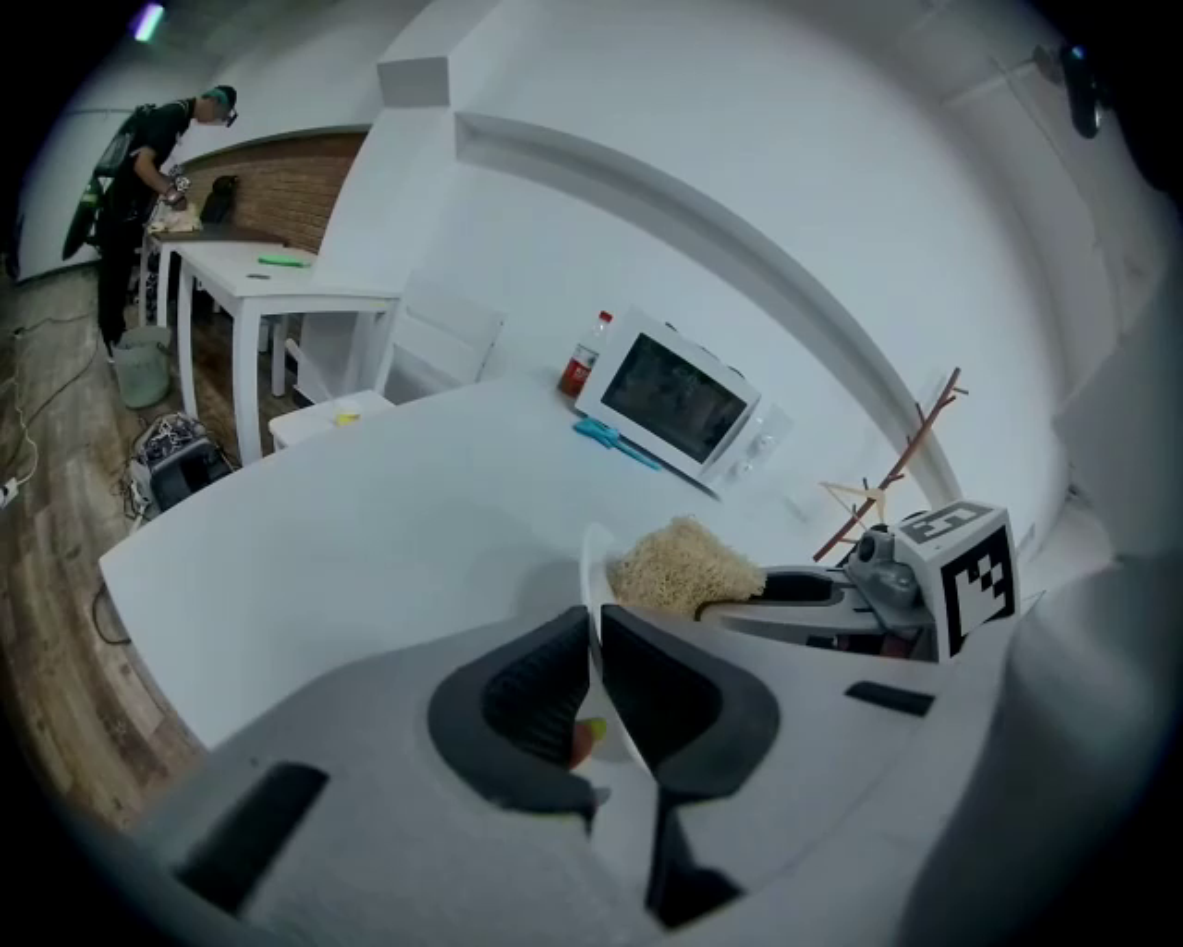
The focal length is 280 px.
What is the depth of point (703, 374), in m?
0.517
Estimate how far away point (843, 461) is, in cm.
100.0
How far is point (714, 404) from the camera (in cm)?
53.6
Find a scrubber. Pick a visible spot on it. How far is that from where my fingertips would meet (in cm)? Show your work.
Where the fingertips would meet: pixel (611, 600), depth ≈ 11.0 cm
Scrubber: pixel (679, 563), depth ≈ 16.3 cm
Ahead = object depth − fingertip depth = 16.3 − 11.0 = 5.3 cm
Right of the fingertips ≈ 4.6 cm
Down from the fingertips ≈ 0.3 cm
Distance = √(ahead² + right² + down²) = √(5.3² + 4.6² + 0.3²) = 7.0 cm
